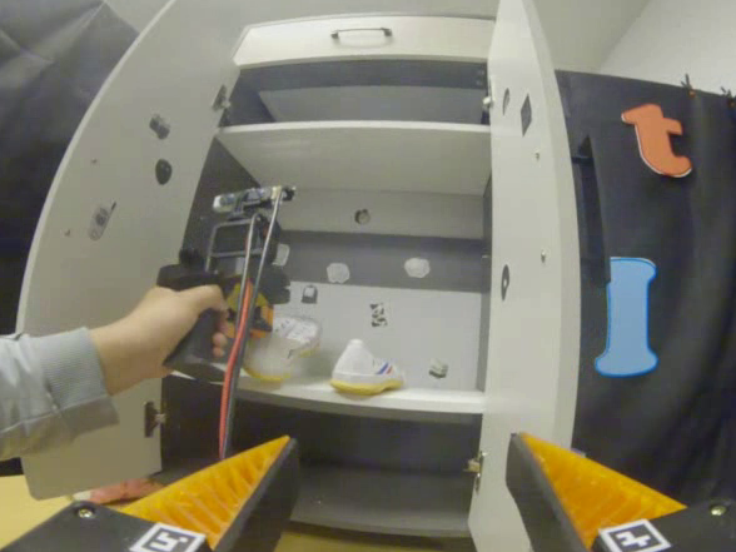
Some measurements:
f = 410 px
which is nearer, point (670, 472) or point (170, 306) Answer: point (170, 306)
The point near (286, 343) or point (561, 495), which one's closer? Answer: point (561, 495)
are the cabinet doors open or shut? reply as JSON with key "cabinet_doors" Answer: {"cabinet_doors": "open"}
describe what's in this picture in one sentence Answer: A hand holding a black gripper device reaches into a cabinet with white sneakers on a shelf, with orange gripper fingers in the foreground and large letters on a dark curtain to the right.
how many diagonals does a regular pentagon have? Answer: A regular pentagon has five diagonals.
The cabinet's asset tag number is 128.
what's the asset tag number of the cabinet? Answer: It's 128.
